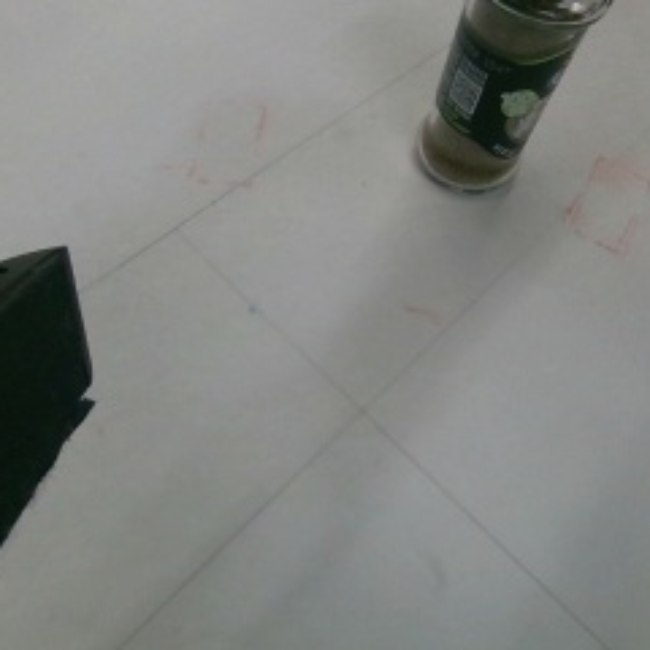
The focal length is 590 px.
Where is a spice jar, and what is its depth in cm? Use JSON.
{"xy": [518, 33], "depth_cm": 16.6}
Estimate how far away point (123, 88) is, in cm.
23.1
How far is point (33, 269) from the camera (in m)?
0.074
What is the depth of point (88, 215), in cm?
20.2
